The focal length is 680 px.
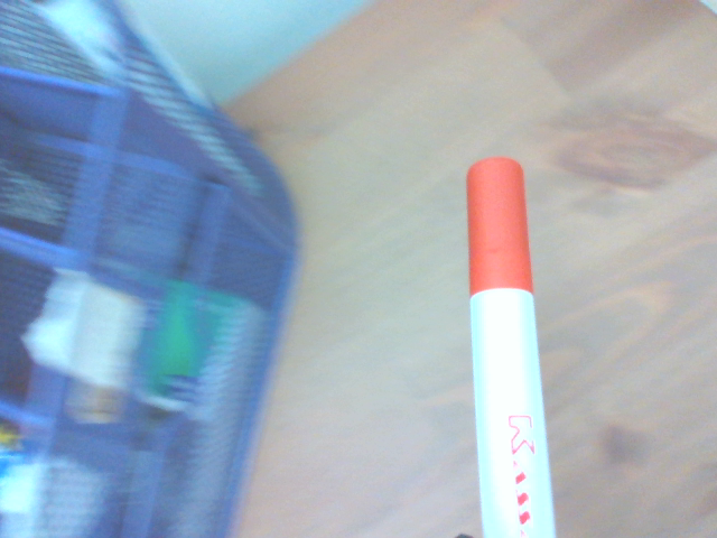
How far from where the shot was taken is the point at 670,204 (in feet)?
0.699

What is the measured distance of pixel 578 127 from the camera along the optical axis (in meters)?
0.227

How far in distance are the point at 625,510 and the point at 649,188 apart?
97 millimetres

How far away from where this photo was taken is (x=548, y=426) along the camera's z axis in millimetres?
206

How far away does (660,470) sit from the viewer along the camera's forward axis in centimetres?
19.5

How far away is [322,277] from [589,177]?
9.5 cm

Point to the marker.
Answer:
[508,370]

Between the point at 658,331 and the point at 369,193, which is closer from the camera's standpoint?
the point at 658,331

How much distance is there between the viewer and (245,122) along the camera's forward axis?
10.53 inches

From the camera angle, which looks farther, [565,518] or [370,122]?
[370,122]

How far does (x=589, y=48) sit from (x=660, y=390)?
117mm

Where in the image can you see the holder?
[124,314]

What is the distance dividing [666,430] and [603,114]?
10.2 centimetres

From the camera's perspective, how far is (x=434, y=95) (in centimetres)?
24.4

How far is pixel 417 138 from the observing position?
0.241m

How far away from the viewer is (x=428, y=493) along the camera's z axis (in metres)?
0.210

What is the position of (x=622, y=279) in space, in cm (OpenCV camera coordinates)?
(8.1, 0.5, 21.1)

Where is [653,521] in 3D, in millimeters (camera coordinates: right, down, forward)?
(82, 73, 193)

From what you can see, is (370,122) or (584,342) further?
(370,122)
